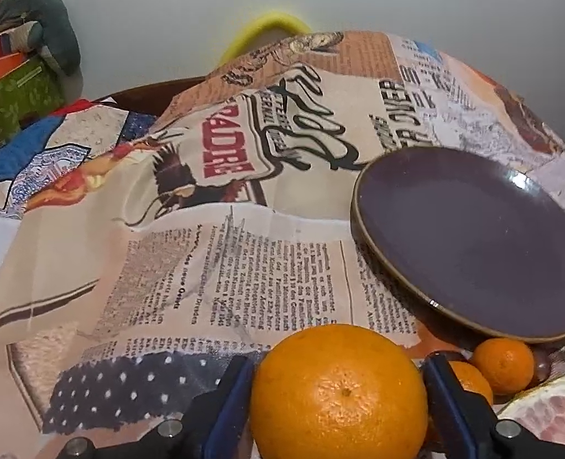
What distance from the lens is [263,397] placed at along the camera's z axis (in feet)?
0.324

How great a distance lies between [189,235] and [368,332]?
13.1 cm

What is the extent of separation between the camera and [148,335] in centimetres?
15.2

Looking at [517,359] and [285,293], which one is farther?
[285,293]

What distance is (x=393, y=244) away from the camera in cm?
19.7

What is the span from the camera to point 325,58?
0.485 meters

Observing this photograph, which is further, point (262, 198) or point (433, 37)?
point (433, 37)

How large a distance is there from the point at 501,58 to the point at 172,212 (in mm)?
1754

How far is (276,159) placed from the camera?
0.911 feet

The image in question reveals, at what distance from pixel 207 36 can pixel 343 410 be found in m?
1.485

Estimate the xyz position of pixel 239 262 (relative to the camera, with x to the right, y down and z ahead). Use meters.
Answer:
(-0.025, 0.018, 0.190)

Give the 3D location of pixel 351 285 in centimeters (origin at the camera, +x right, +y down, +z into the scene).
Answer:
(3.7, 3.0, 18.1)

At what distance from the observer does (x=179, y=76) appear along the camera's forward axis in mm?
1357

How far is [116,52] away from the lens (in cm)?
123.0

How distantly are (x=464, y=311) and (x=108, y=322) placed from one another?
19.9cm

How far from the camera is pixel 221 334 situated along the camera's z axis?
15.2 cm

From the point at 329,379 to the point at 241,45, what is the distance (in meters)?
1.431

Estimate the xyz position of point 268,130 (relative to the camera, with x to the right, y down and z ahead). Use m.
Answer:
(-0.016, -0.098, 0.329)

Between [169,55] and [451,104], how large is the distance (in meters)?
1.259

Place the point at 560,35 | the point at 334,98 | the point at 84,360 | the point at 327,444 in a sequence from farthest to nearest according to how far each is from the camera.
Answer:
the point at 560,35
the point at 334,98
the point at 84,360
the point at 327,444

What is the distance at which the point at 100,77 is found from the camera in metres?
1.296

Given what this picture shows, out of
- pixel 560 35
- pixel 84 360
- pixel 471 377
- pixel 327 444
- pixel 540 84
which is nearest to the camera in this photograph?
pixel 327 444

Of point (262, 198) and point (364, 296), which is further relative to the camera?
point (262, 198)
